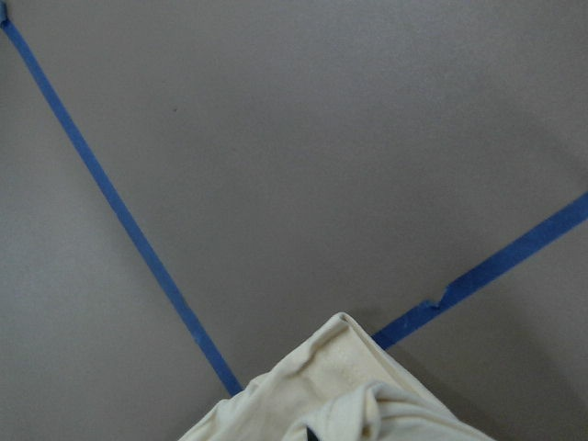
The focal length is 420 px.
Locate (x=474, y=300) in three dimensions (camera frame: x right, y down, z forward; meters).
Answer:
(0.088, 0.040, 0.210)

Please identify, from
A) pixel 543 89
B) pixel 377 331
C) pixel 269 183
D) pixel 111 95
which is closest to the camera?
pixel 543 89

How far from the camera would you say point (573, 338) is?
0.195m

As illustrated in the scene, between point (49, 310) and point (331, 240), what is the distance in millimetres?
222

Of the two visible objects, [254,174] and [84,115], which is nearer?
[254,174]

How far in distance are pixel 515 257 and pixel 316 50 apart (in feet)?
0.494

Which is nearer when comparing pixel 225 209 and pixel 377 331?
pixel 377 331

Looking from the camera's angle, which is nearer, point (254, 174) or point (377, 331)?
point (377, 331)

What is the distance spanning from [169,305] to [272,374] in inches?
3.32

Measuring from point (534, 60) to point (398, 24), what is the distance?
6.8 cm

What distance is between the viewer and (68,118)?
0.998 ft

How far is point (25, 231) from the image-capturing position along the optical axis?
1.052ft

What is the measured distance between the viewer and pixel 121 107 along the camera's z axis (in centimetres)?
28.7

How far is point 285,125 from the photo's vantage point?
24.5 centimetres

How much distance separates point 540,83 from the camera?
0.197 m

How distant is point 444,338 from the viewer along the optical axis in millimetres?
215

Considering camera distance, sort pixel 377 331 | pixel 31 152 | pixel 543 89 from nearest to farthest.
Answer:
pixel 543 89
pixel 377 331
pixel 31 152

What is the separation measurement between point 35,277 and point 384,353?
0.261 meters

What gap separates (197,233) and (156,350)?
8.3cm

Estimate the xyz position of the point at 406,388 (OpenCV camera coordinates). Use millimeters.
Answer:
(56, 84, 212)

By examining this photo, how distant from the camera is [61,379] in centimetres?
30.8

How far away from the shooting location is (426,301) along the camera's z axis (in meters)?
0.217

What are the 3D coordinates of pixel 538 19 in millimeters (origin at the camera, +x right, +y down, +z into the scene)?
(113, -93, 196)
